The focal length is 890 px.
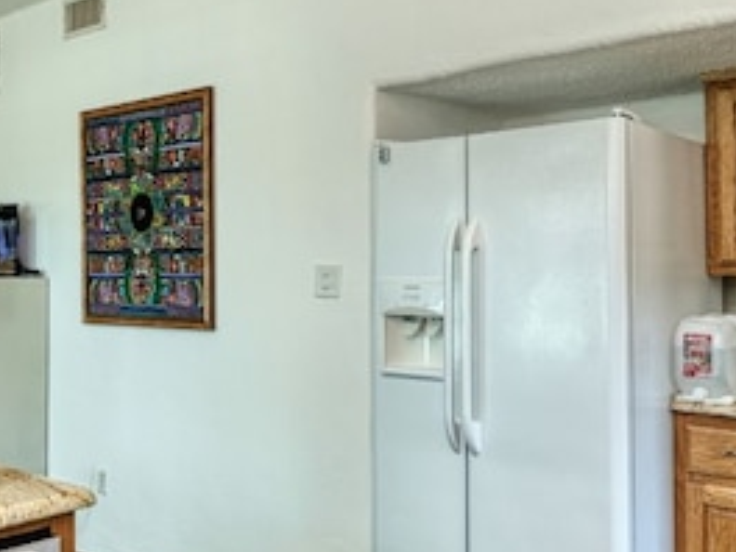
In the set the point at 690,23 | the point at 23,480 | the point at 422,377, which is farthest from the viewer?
the point at 422,377

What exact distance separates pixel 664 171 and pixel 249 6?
1639 mm

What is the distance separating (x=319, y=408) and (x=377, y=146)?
94 cm

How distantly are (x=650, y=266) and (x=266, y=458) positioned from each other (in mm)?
1557

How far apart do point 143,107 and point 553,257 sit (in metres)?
1.96

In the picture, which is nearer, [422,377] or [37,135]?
[422,377]

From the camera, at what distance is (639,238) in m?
2.48

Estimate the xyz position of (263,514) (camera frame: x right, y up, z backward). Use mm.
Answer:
(-386, -871, -3296)

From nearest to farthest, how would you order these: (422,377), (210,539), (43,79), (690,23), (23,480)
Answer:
(23,480) < (690,23) < (422,377) < (210,539) < (43,79)

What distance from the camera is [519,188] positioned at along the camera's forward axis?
2563mm

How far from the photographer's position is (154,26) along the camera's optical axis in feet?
11.9

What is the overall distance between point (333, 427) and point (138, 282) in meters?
1.19

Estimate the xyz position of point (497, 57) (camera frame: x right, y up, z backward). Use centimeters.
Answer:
(39, 66, -267)

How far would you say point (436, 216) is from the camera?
2756 mm

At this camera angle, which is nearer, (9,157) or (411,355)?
(411,355)

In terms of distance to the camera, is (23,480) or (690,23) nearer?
(23,480)

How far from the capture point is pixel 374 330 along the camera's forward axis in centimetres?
295

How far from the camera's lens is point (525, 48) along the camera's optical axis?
103 inches

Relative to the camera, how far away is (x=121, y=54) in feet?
12.4

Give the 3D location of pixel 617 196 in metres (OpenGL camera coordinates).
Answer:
(0.67, 0.21, -2.40)

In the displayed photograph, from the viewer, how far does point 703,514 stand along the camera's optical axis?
2.60 m

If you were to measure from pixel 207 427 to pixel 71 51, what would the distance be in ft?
6.11

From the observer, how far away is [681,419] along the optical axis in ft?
8.65
